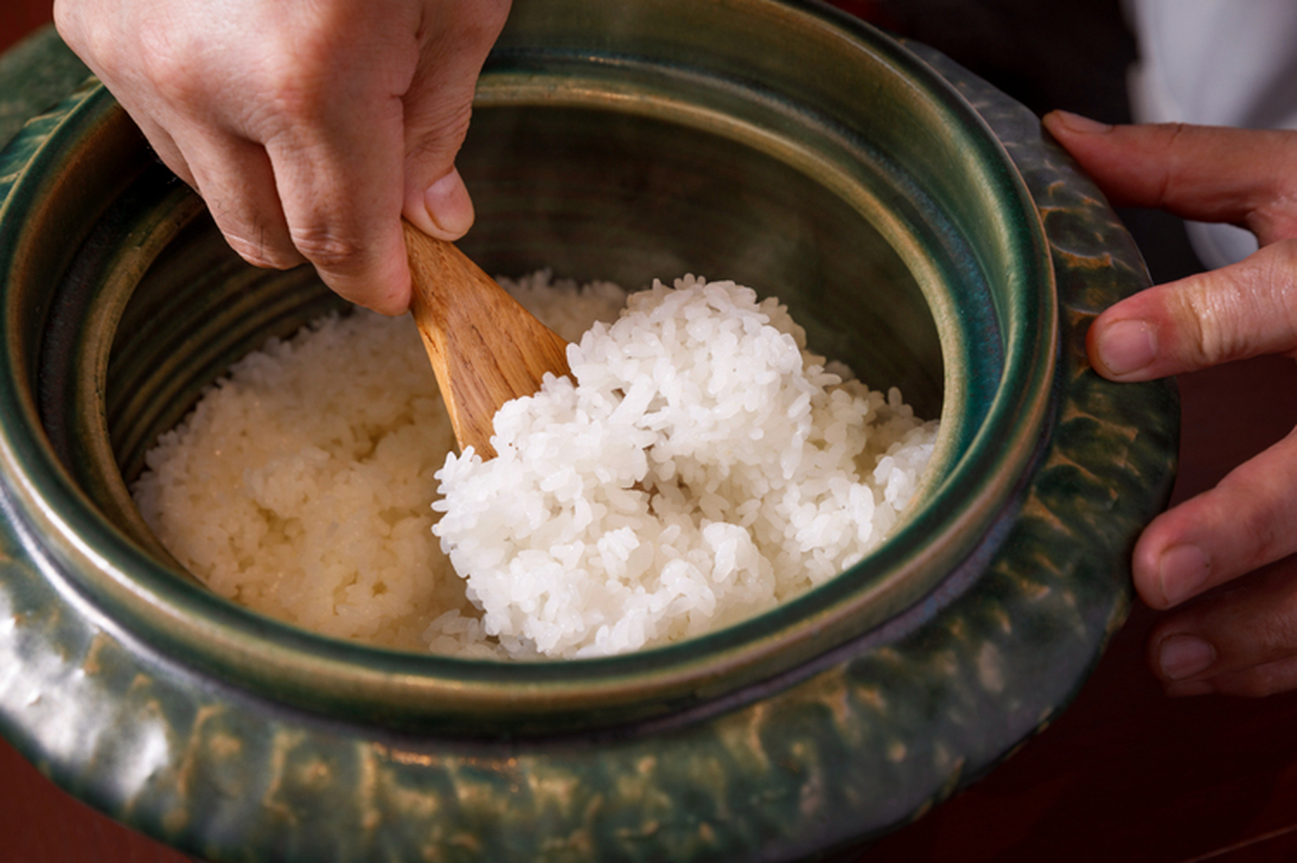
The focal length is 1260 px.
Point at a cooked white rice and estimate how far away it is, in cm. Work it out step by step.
Location: (564, 488)
Edges: (142, 509), (931, 453)
Size in pixels = sqrt((931 - 142)^2 + (509 - 453)^2) = 791 px
Physical size: about 20.5 cm
Distance = focal length * physical size / size in pixels = 1260 * 20.5 / 791 = 32.7 cm
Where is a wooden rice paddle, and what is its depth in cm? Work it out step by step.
Location: (476, 338)
Edges: (407, 222), (495, 453)
Size in pixels = sqrt((495 - 407)^2 + (453 - 222)^2) = 247 px
Physical size: about 6.4 cm
Distance = focal length * physical size / size in pixels = 1260 * 6.4 / 247 = 32.6 cm
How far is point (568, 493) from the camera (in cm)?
30.5
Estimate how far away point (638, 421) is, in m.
0.315
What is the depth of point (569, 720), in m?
0.217
